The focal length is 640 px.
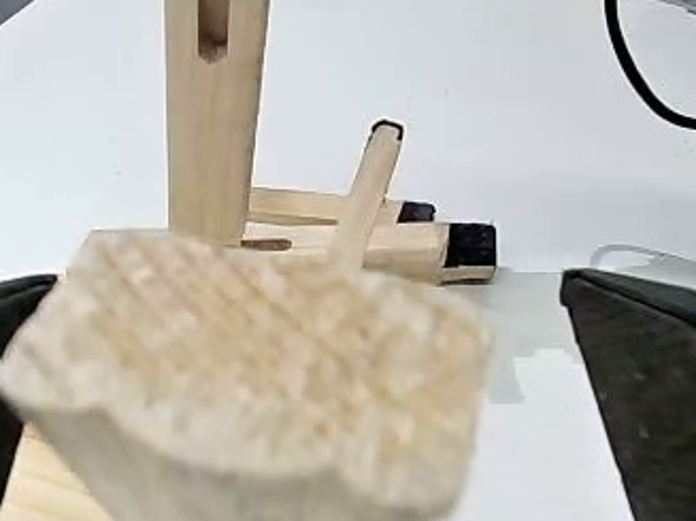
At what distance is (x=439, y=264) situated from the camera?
0.34m

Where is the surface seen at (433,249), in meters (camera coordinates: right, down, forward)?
(0.044, -0.006, 0.335)

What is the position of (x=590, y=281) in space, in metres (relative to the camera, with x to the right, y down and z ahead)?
(0.035, 0.003, 0.093)

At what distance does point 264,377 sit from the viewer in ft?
0.24

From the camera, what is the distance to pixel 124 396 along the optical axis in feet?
0.23

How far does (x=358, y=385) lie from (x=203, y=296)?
0.02m

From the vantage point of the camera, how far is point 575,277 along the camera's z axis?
0.10m

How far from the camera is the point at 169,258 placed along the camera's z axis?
0.267 ft

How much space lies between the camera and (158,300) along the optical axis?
0.08m

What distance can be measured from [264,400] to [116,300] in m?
0.02

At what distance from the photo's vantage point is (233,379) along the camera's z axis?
0.07m

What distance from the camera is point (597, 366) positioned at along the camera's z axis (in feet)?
0.30

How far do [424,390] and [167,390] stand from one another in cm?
2.9

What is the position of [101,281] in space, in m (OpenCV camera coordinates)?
(-0.030, 0.003, 0.078)

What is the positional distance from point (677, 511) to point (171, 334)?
60 mm

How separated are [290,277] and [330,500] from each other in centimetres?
2.8

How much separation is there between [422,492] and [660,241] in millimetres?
352

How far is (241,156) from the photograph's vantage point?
0.837 feet
